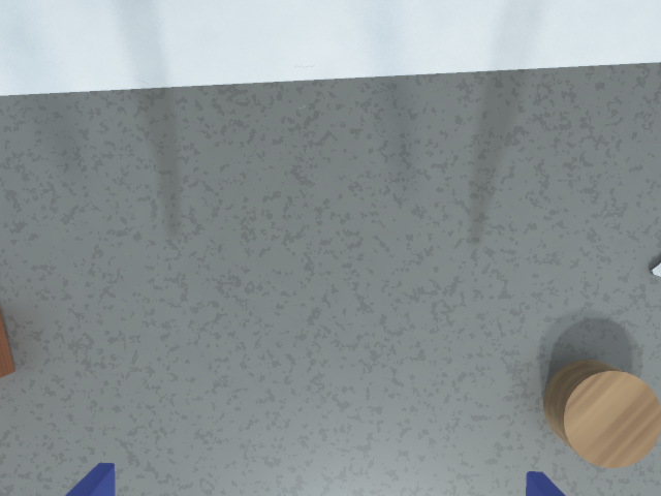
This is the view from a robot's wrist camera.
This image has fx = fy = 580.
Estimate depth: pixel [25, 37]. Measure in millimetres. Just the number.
231

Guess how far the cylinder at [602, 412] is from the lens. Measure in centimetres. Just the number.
21

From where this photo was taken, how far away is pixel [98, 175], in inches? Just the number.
9

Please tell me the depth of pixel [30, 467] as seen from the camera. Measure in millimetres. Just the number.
233

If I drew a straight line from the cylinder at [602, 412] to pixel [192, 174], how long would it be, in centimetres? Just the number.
18

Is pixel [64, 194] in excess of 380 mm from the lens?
no

